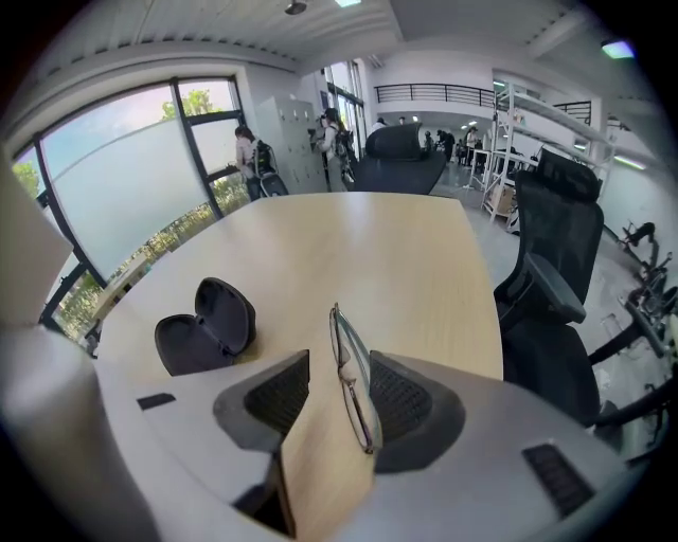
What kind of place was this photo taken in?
A bright indoor office or workshop space
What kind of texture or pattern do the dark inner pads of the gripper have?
A fine ridged, grid-like texture
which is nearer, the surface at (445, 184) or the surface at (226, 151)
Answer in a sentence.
Between the surface at (226, 151) and the surface at (445, 184), the nearer to the camera turns out to be the surface at (226, 151).
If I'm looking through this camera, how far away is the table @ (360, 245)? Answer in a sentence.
The table @ (360, 245) lies at roughly 32.4 cm from the camera.
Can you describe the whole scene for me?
A gripper reaches over a light wooden table, with a pair of glasses between its jaws and an open black case to the left. Black office chairs stand around the table, with large windows on the left and white shelving on the right. Several people are visible in the background of the room.
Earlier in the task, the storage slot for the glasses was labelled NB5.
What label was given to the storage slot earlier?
The storage slot was labelled NB5.
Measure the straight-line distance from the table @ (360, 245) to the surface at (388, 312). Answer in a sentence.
The 3D distance between the table @ (360, 245) and the surface at (388, 312) comes to 16.7 cm.
